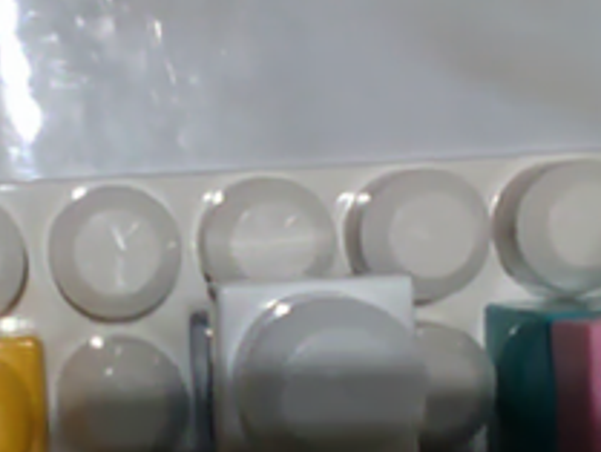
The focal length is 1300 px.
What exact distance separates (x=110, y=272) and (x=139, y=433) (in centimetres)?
3.3

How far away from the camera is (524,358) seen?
0.260 m

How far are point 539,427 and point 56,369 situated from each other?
9.5 cm

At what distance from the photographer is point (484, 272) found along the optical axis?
0.923ft

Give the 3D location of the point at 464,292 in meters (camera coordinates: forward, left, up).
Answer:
(0.281, -0.034, -0.014)

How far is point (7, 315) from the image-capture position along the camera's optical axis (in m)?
0.263

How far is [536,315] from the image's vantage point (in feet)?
0.858

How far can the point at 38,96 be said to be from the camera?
29.2 cm

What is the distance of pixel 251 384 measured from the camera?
0.183 metres

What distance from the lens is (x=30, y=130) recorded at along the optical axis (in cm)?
29.1

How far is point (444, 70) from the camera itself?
31.0cm

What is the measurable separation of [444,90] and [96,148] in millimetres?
81

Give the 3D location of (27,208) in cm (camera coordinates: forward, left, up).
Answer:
(26.3, 5.6, 0.4)

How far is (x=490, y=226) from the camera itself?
27.8cm

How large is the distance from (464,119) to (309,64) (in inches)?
1.50

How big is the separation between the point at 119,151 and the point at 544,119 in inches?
3.87

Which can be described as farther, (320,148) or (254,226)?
(320,148)

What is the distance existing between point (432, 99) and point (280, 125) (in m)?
0.035

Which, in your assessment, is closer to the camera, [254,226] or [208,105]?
[254,226]

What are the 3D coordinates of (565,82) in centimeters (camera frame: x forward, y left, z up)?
(31.5, -6.0, 3.2)
